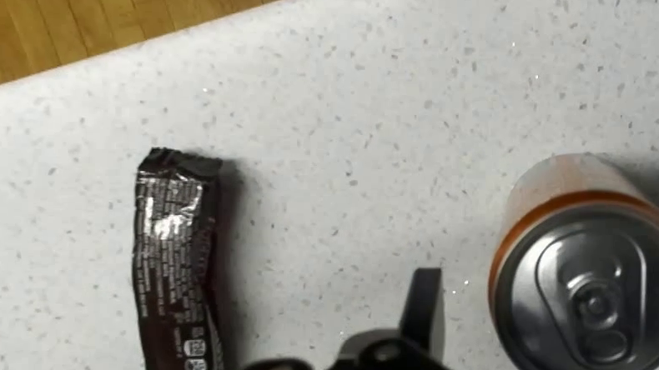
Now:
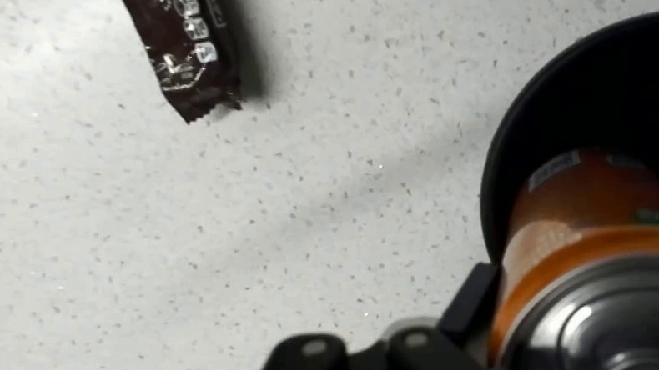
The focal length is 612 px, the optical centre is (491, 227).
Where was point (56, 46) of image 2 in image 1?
[70, 340]
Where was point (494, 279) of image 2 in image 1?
moved
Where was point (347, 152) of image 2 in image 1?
out of view
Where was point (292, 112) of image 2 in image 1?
out of view
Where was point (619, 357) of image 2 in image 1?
moved
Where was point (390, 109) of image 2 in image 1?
out of view
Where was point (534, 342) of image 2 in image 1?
moved
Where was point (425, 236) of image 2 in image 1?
out of view
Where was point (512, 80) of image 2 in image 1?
out of view
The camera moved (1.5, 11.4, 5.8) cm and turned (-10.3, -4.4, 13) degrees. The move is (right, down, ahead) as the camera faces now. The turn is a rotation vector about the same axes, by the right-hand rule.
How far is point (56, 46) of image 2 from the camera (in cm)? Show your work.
In image 1: (70, 340)
Lens distortion: small
Without the rotation = (70, 340) rotated by (10.3, 4.4, -13) degrees = (167, 307)
Disparity in y = 307 - 46 = 261 px
Pixels from centre = 307 - 227 = 80 px
Depth = (focal length * move down - pixels from centre * move ahead) / disparity = (612 * 11.4 - 80 * 5.8) / 261 = (6976.8 - 464) / 261 = 6512.8 / 261 = 25.0 cm
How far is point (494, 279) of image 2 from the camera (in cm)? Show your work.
In image 1: it moved, so can't triangulate
Depth by eye ≈ 15.2 cm
